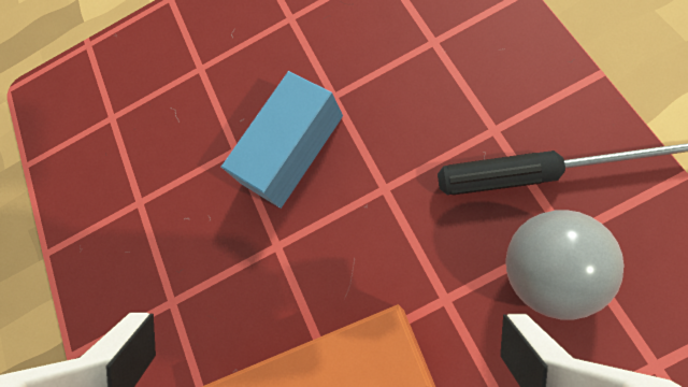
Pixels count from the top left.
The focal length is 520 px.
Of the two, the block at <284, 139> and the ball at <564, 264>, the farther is the block.
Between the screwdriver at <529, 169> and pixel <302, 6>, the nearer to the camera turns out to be the screwdriver at <529, 169>.
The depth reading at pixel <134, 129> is 10.9 in.
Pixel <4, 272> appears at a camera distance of 10.6 in.
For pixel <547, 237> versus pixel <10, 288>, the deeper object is pixel <10, 288>.
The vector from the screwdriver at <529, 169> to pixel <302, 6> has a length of 5.9 in.
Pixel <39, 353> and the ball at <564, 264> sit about 9.4 in from each other.
